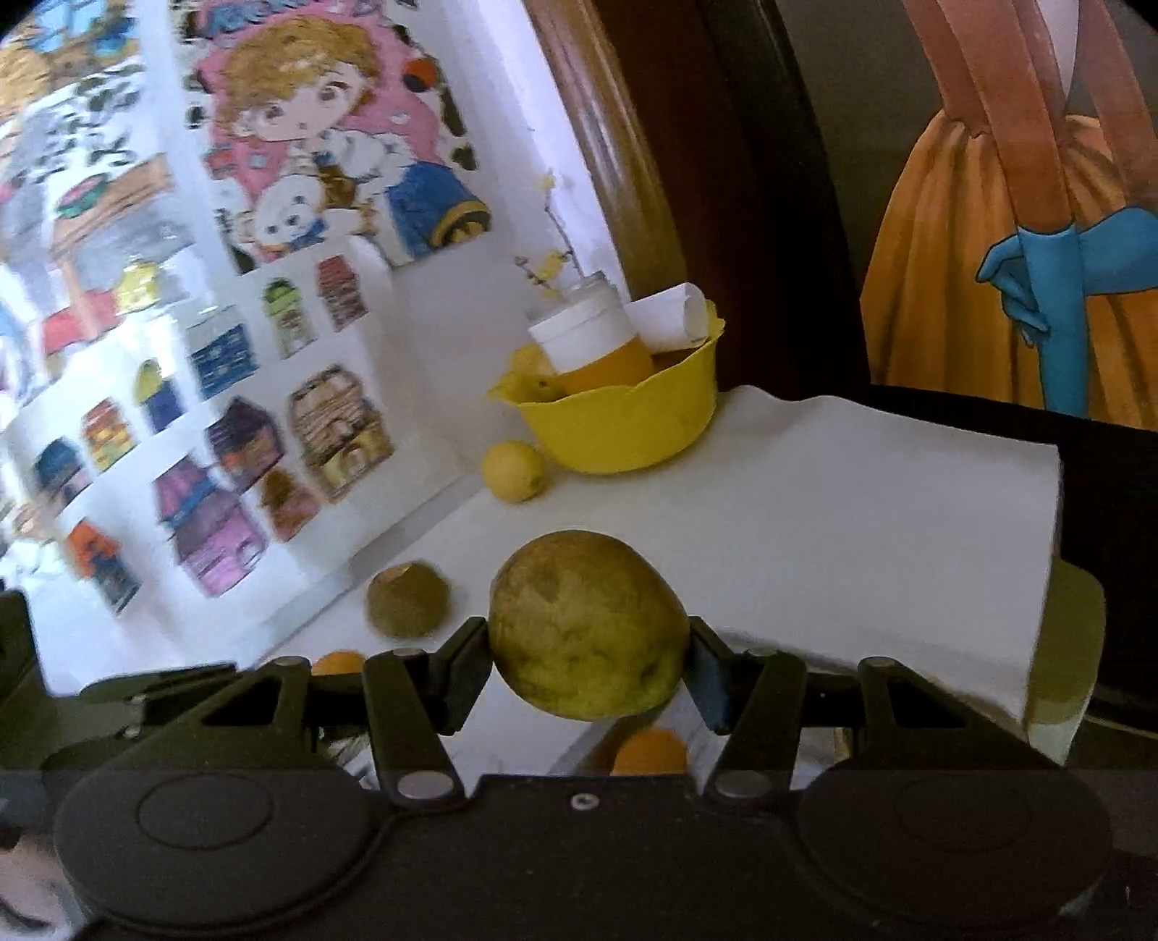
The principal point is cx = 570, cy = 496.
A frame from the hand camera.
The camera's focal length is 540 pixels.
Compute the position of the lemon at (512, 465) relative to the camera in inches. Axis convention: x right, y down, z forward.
(-2.5, -1.1, 18.6)

